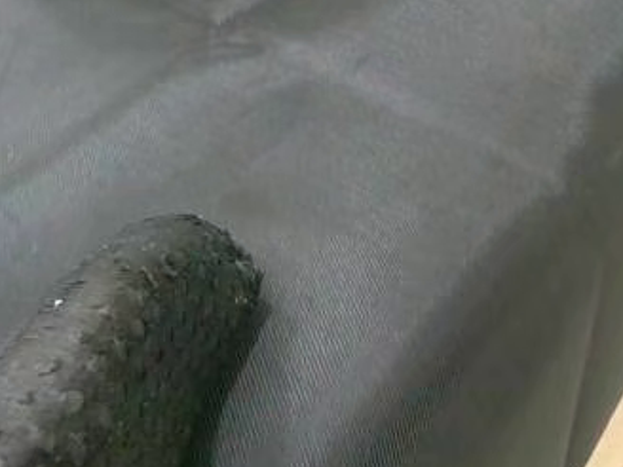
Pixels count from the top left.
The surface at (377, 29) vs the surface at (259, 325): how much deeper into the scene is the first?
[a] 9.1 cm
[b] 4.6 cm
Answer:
[b] 4.6 cm
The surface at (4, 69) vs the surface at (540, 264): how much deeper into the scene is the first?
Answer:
2.3 cm.
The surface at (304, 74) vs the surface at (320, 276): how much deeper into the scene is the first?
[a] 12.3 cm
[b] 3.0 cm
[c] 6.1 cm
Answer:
[b] 3.0 cm
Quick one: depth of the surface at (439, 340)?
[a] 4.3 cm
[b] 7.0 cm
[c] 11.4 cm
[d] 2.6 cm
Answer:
[c] 11.4 cm
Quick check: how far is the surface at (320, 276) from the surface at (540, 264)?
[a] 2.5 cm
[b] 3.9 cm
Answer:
[b] 3.9 cm
